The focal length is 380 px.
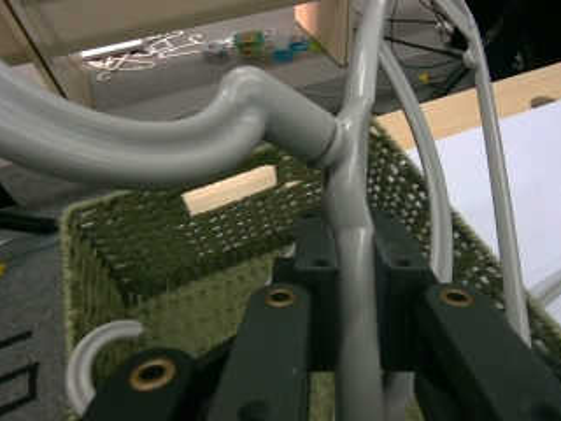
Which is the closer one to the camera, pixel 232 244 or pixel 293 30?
pixel 232 244

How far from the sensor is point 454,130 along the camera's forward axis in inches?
19.94

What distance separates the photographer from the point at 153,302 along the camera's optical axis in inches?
14.12

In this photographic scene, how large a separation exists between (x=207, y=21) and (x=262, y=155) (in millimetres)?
1427

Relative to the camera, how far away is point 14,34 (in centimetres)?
133.6

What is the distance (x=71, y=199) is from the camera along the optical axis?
1422 millimetres

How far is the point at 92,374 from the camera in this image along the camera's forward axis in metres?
0.219

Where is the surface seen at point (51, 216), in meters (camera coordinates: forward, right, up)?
(1.364, -0.777, -0.021)

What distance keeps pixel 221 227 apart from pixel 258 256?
50 mm

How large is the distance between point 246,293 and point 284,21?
2.158 m

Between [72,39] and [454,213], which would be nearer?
[454,213]

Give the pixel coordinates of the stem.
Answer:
(355, 290)

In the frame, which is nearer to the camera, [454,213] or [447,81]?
[454,213]

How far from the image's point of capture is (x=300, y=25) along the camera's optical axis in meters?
2.144

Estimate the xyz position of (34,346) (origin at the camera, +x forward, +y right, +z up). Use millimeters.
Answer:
(1088, -666, -370)

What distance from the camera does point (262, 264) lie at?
37.8 centimetres

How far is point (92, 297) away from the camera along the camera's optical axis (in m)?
0.277

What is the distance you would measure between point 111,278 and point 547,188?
0.465 metres
